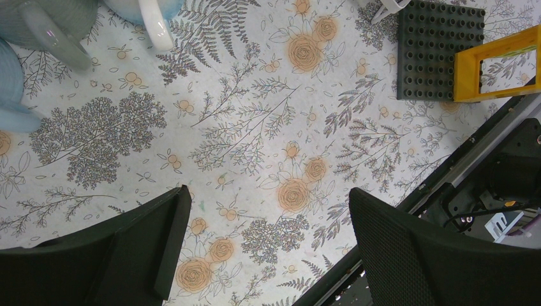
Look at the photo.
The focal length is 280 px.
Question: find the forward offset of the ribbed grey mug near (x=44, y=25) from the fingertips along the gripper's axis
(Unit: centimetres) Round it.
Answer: 12 cm

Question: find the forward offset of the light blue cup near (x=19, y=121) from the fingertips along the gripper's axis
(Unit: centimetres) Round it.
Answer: 8 cm

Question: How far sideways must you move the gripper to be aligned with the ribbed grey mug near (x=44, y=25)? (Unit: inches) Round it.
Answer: 7 in to the left

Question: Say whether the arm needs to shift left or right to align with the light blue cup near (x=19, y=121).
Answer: left

